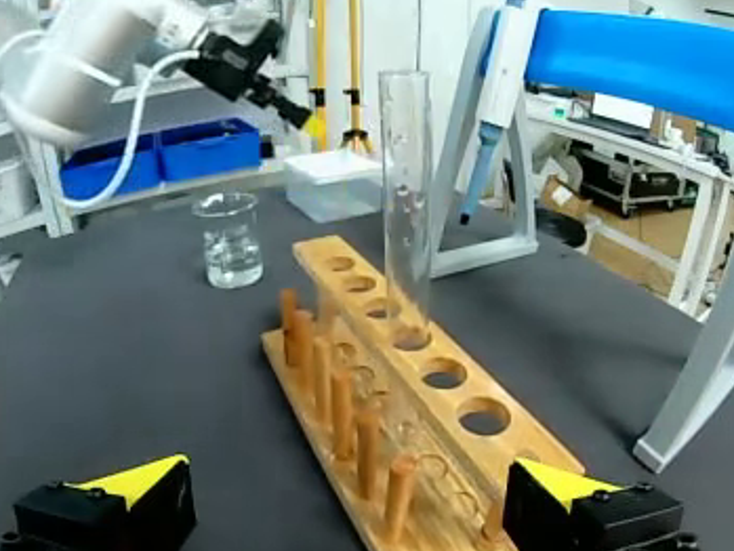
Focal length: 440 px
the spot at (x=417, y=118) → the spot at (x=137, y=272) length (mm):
428
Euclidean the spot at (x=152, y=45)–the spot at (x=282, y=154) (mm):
1580
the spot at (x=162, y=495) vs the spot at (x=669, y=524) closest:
spot at (x=669, y=524)
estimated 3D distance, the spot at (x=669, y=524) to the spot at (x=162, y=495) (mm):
109
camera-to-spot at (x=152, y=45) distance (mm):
403
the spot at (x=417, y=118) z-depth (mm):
164
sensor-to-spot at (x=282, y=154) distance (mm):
1949
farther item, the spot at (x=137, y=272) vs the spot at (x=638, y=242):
spot at (x=638, y=242)
